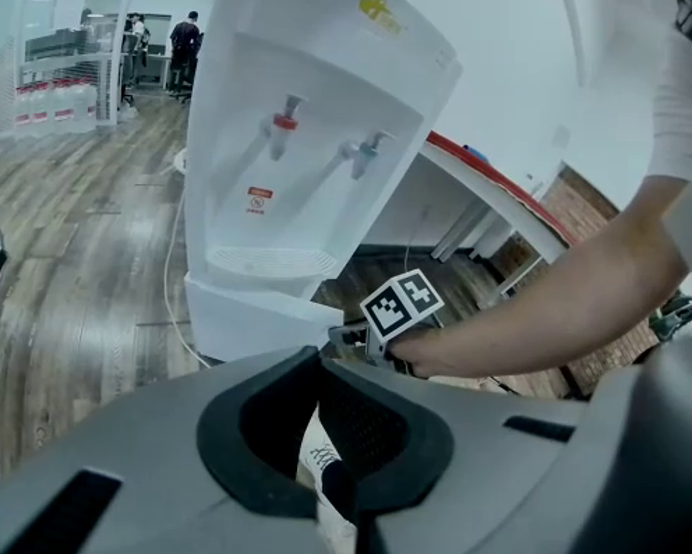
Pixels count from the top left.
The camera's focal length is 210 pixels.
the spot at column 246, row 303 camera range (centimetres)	35.8
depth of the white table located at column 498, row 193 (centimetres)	39.5
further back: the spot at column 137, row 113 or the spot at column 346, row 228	spot at column 137, row 113
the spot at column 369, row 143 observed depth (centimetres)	22.8
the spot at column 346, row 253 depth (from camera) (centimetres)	39.9
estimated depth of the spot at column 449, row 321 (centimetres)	123.3
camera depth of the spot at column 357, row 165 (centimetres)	24.4
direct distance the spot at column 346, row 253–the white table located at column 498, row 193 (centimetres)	35.5
